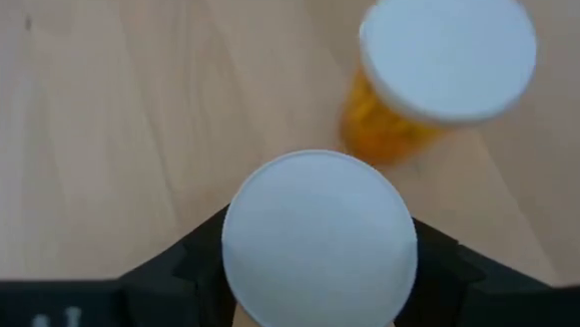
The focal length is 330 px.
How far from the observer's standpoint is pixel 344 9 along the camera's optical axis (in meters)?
0.168

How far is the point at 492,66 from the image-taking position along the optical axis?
0.088 metres

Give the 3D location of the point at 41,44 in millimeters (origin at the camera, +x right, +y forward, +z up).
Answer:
(-127, 161, 61)

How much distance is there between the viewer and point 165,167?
145 millimetres

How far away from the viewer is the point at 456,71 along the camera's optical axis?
87 mm

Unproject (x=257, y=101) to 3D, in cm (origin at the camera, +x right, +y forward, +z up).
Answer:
(-1.5, 15.4, 2.9)

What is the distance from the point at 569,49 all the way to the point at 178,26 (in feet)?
0.635

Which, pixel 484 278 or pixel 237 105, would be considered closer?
pixel 484 278

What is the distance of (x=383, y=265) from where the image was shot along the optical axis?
0.238ft

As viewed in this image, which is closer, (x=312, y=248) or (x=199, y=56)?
(x=312, y=248)

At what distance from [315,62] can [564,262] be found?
0.137m

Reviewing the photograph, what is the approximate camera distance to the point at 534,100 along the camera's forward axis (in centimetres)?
15.5

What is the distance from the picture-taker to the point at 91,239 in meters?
0.136

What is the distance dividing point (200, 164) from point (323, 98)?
0.210ft

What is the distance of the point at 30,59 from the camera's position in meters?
0.159

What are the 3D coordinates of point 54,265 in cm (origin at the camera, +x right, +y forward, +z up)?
(-10.0, 13.3, -4.3)

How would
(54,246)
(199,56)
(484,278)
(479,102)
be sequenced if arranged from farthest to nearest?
1. (199,56)
2. (54,246)
3. (479,102)
4. (484,278)

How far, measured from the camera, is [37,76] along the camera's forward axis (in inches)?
6.17

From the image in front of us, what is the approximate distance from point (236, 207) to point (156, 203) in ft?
0.265

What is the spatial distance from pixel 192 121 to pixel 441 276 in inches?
4.75

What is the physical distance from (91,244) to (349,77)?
0.138 meters

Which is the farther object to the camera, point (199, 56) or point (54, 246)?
point (199, 56)

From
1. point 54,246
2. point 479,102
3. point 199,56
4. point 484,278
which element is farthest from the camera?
point 199,56
